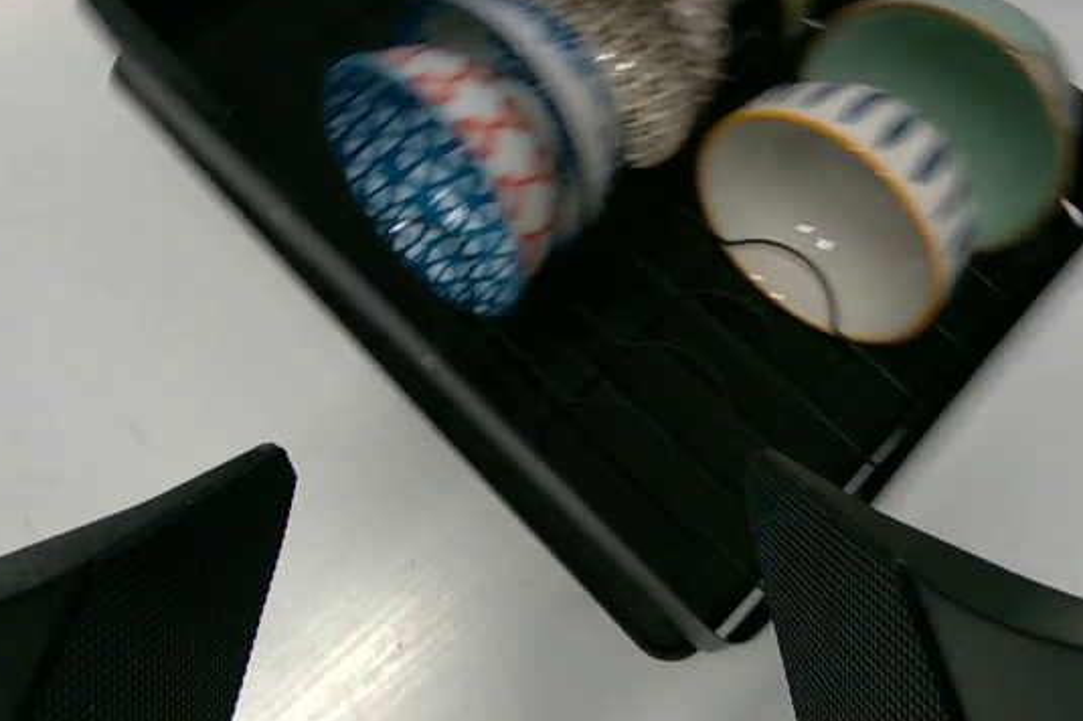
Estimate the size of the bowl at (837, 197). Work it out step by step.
True span ≈ 10.7 cm
Opposite edges: (711, 132), (960, 271)
Span in the image = sqrt((960 - 711)^2 + (271 - 132)^2) = 285 px
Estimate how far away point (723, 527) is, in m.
0.348
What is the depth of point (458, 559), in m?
0.373
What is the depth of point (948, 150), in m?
0.279
